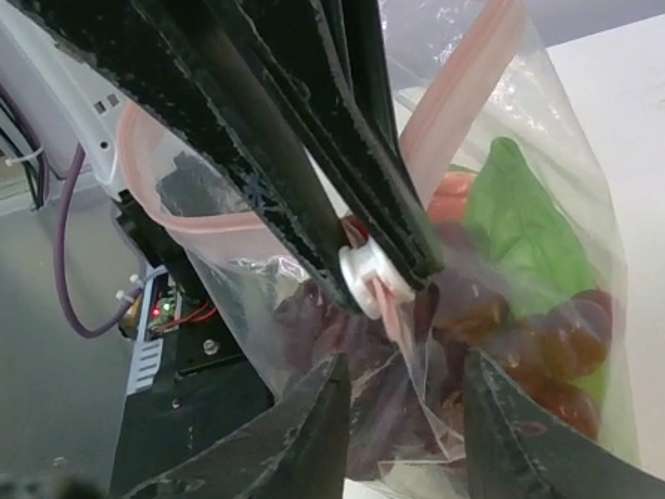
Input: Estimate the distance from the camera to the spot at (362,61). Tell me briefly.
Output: Depth: 13.7 cm.
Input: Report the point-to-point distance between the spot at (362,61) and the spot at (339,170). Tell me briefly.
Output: Close to 2.9 cm.
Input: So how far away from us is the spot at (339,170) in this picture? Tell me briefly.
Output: About 12.2 cm from the camera.
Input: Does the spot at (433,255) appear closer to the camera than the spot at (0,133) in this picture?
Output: Yes
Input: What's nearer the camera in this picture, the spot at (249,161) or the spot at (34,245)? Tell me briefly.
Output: Going with the spot at (249,161).
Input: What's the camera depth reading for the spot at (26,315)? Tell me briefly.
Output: That's 69.9 cm.
